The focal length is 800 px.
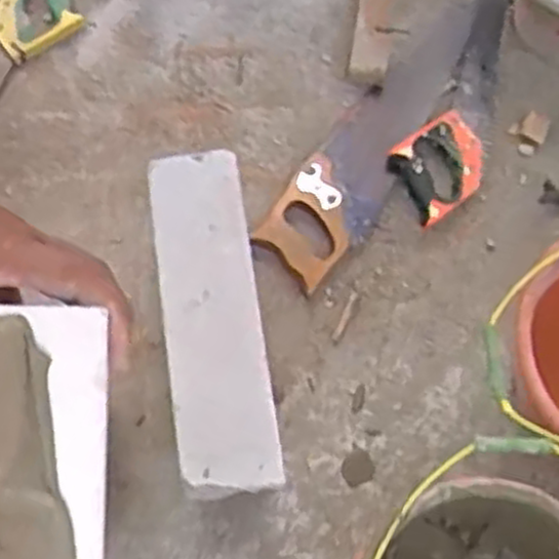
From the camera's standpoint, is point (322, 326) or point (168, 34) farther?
point (168, 34)

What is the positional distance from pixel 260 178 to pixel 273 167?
28 millimetres

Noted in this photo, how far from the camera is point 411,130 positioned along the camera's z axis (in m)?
1.072

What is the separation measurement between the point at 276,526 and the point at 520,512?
289 mm

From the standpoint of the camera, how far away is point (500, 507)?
78.8 centimetres

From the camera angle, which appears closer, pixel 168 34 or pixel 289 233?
pixel 289 233

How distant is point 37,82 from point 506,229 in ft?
2.192

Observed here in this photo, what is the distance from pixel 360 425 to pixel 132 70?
584 mm

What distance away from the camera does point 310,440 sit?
0.969m

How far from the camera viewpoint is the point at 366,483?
95.4 cm

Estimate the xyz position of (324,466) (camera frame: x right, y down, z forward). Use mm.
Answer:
(53, 220, 952)

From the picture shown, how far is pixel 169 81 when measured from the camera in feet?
3.675

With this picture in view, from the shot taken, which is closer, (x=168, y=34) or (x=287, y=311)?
(x=287, y=311)

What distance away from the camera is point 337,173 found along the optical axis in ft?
3.438

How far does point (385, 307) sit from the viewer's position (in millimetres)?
1033

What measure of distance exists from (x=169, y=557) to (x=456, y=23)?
80.6cm

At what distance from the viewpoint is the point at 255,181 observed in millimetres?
1063

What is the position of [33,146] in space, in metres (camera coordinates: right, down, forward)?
(-0.332, -0.180, 1.079)

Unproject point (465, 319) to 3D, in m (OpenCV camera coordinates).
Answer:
(0.238, 0.051, 1.034)

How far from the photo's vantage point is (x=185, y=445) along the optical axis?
0.763 metres

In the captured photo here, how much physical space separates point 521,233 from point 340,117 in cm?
28.5
